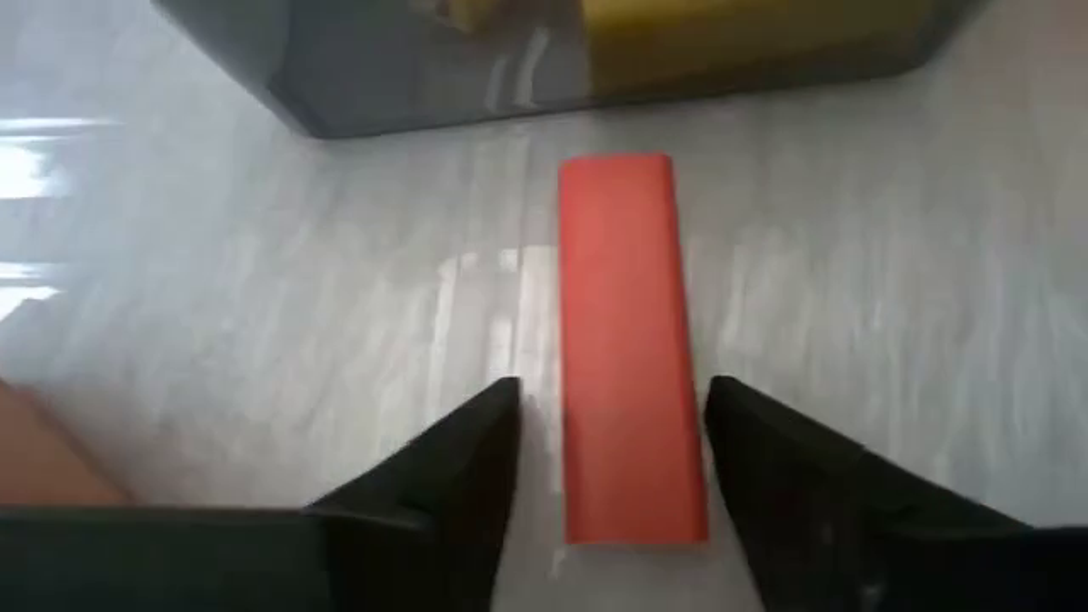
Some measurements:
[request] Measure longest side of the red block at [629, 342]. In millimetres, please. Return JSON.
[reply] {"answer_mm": 70}
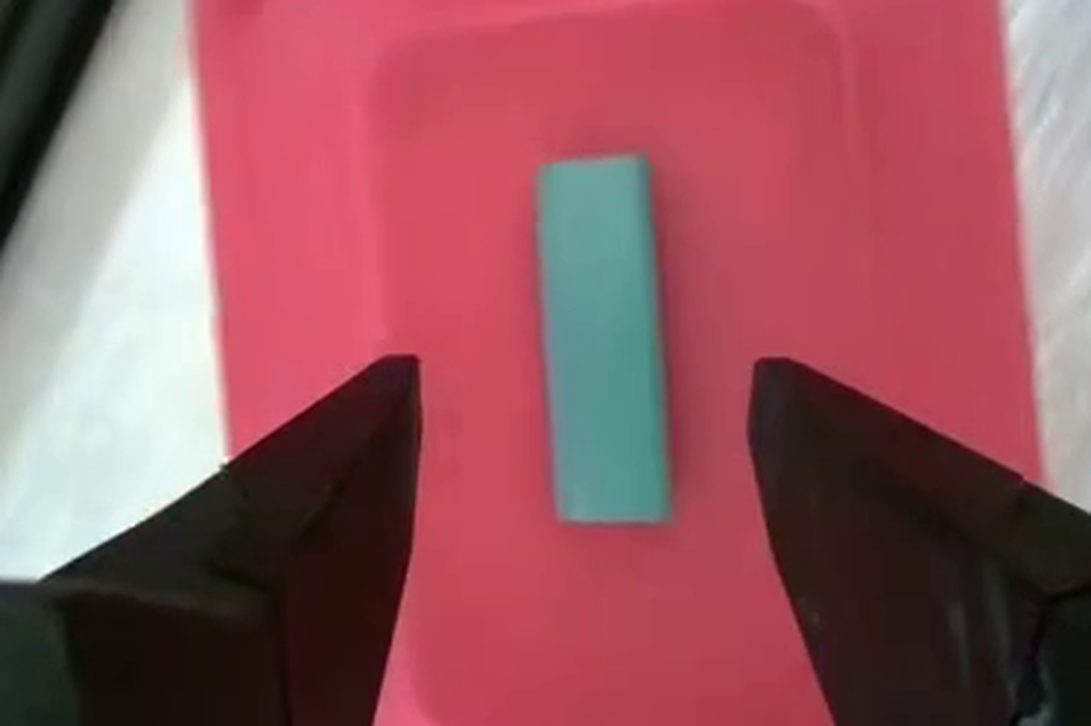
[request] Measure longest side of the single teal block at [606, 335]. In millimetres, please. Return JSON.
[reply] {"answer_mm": 75}
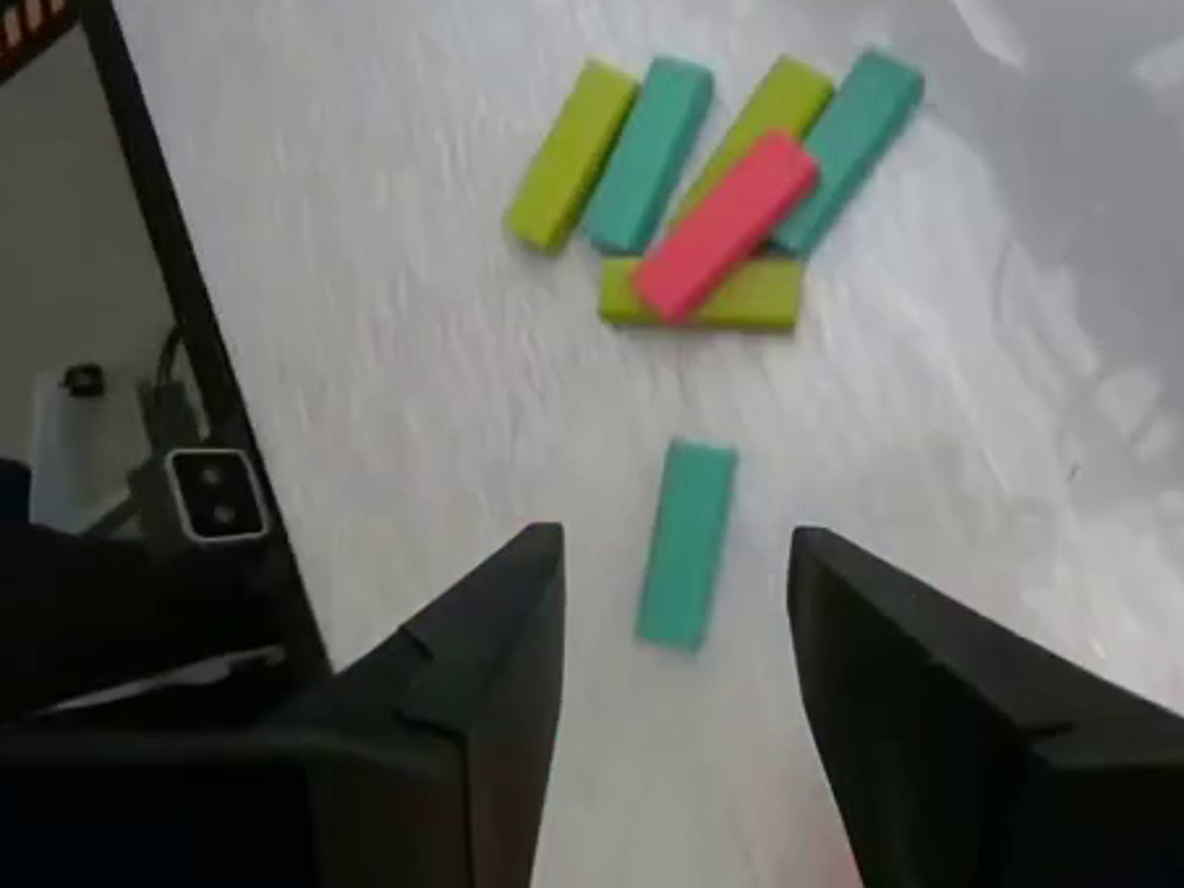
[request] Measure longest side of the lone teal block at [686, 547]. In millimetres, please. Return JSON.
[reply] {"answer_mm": 77}
